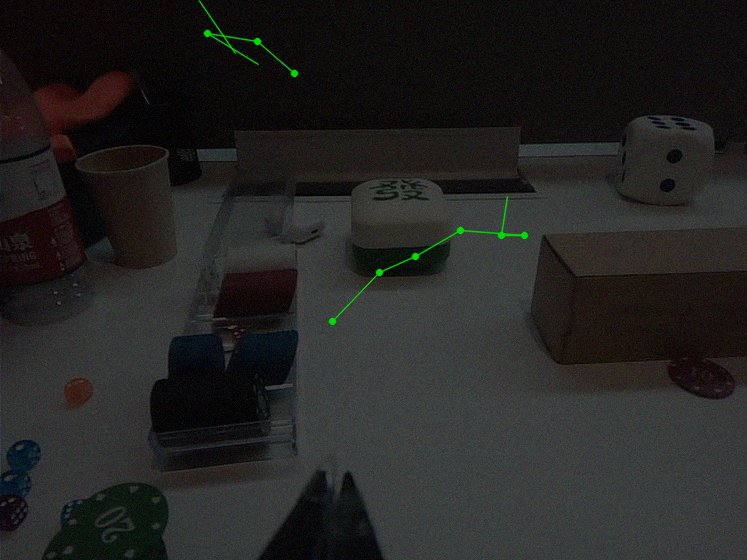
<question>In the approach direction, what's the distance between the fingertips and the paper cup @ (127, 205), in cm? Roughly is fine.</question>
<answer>approx. 35 cm</answer>
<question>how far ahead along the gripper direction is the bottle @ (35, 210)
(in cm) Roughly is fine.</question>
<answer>approx. 28 cm</answer>
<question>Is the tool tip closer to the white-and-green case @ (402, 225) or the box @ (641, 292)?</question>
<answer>the box</answer>
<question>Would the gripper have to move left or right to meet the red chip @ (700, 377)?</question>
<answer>right</answer>
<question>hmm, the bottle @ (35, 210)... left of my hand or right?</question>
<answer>left</answer>
